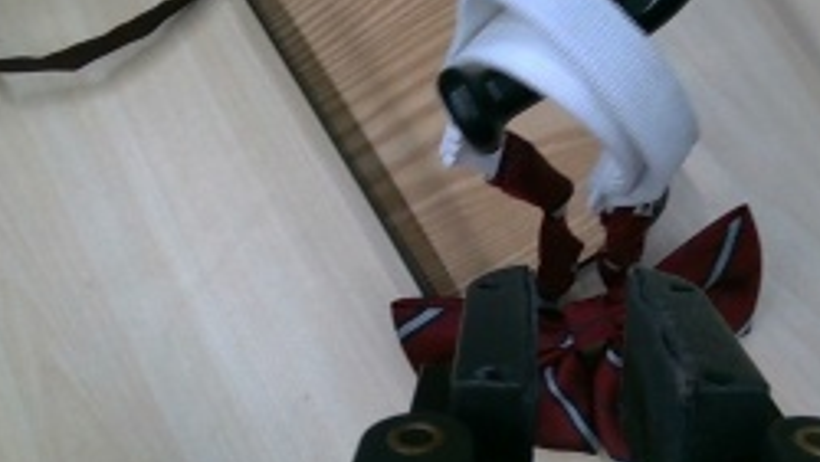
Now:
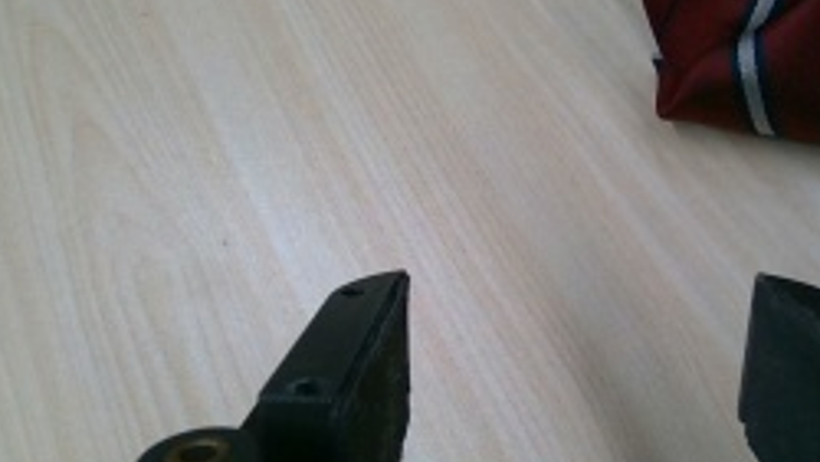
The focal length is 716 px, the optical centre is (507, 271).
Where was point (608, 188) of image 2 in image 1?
hidden
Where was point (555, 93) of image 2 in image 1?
[367, 381]
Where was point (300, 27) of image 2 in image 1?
[200, 313]
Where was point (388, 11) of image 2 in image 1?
[261, 309]
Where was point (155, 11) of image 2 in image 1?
[96, 286]
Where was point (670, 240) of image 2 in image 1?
out of view
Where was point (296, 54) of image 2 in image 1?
[198, 333]
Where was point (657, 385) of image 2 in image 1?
out of view
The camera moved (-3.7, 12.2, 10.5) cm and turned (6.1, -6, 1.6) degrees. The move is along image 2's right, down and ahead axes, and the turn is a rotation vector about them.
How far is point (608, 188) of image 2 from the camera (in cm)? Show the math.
In image 1: hidden, so can't triangulate
Depth by eye ≈ 17.5 cm
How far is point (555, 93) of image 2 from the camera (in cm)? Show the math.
In image 1: (367, 381)
Lens distortion: small
Corrected for the turn = (367, 381) rotated by (-6.1, 6, -1.6) degrees = (446, 461)
Parallax in y = 461 - 93 = 368 px
Pixels from centre = 461 - 271 = 190 px
Depth = (focal length · move down - pixels from centre · move ahead) / parallax = (716 · 12.2 - 190 · 10.5) / 368 = (8735.2 - 1995) / 368 = 6740.2 / 368 = 18.3 cm
